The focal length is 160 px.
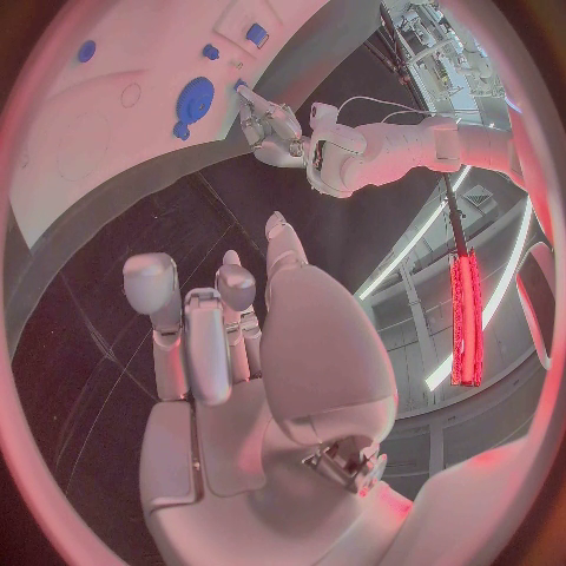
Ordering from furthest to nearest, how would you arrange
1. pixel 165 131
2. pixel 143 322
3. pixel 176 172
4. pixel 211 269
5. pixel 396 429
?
pixel 396 429, pixel 211 269, pixel 143 322, pixel 176 172, pixel 165 131

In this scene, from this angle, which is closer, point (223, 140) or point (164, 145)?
point (164, 145)

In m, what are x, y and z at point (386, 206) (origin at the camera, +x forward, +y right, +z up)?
(0.977, 0.806, 0.453)

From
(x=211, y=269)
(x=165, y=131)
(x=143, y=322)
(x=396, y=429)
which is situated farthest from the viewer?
(x=396, y=429)

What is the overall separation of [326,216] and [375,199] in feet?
1.30

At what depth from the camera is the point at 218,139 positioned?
0.976 ft

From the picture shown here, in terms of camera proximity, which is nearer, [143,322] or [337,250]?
[143,322]

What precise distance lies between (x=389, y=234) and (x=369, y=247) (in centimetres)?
20.7

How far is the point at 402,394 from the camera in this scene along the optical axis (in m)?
1.85

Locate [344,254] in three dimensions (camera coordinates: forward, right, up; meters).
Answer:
(1.135, 0.504, 0.173)

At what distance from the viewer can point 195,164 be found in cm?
29.7

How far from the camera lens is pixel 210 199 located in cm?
84.0

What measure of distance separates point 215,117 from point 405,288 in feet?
10.40

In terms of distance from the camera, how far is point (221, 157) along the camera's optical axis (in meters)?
0.38

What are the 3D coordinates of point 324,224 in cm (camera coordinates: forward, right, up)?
(103.0, 31.8, 31.7)

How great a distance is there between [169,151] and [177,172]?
7.2 cm

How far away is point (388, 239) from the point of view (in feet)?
3.60

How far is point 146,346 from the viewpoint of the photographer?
51.5 cm

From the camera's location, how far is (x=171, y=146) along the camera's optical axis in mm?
189

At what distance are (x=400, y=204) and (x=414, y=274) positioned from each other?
2.21 metres

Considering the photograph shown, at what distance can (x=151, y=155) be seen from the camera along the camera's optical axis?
16.3 cm

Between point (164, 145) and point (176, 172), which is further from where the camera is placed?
point (176, 172)

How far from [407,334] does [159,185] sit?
3270 millimetres
